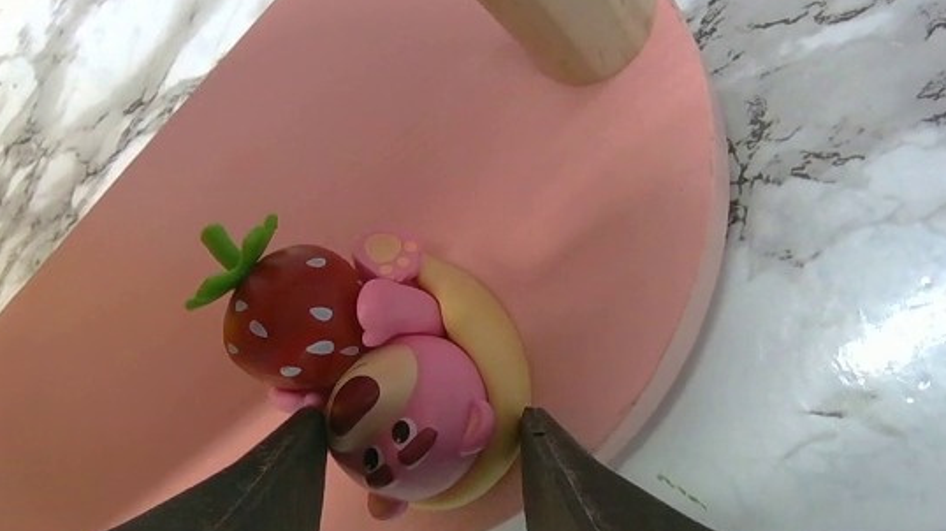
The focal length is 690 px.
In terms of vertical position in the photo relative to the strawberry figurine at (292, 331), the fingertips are further down.
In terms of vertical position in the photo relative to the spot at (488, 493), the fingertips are further up.
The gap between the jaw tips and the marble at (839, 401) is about 9.2cm.
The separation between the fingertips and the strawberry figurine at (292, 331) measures 3.6cm.
